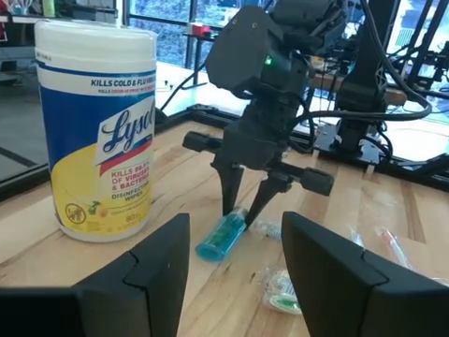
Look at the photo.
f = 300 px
To bring the tub near (100, 140) to the toothpaste tube, should the robot move it toward the left or the right side of the image?
Right.
Which vertical direction in image space decreases the gripper's distance from the toothpaste tube?
Down.
The tub near (100, 140) stays where it is. Does the toothpaste tube need to move up or down in the image to get there?
Up.
